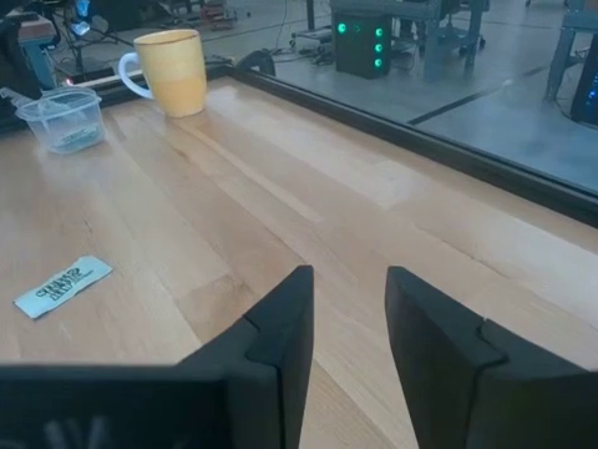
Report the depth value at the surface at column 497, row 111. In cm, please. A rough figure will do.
272cm.

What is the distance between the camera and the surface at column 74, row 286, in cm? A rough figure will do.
31cm.

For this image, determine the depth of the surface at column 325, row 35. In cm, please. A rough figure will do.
367cm.

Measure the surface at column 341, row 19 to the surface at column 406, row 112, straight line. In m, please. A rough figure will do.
1.15m.

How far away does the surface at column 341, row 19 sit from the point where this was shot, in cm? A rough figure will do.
335cm.

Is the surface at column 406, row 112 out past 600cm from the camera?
No.

